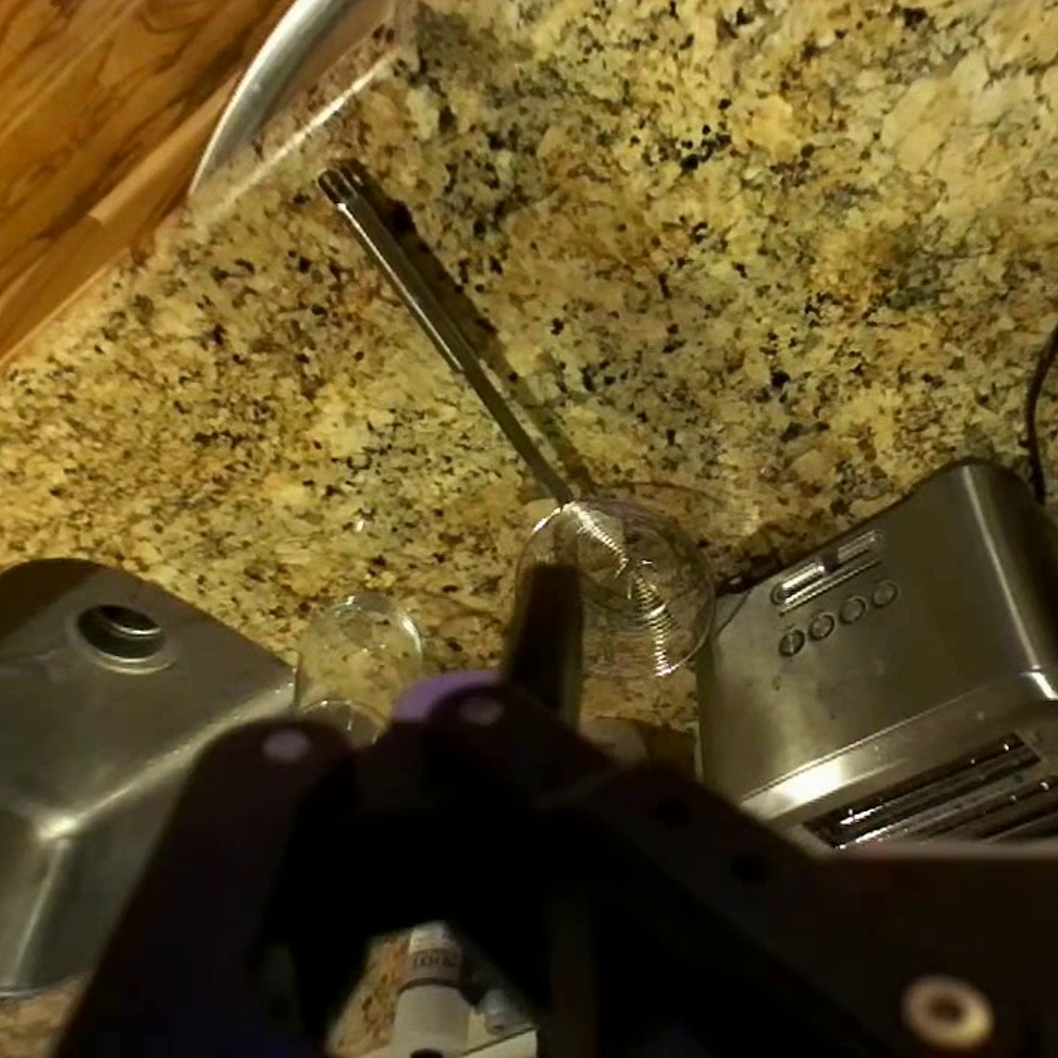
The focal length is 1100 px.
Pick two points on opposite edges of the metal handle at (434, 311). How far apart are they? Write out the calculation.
Real span ≈ 25.6 cm
Edge pixels: (332, 168), (570, 501)
Apparent span = √((570 − 332)² + (501 − 168)²) = 409 px
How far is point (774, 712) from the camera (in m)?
0.698
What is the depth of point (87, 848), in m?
1.355
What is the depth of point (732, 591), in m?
0.809
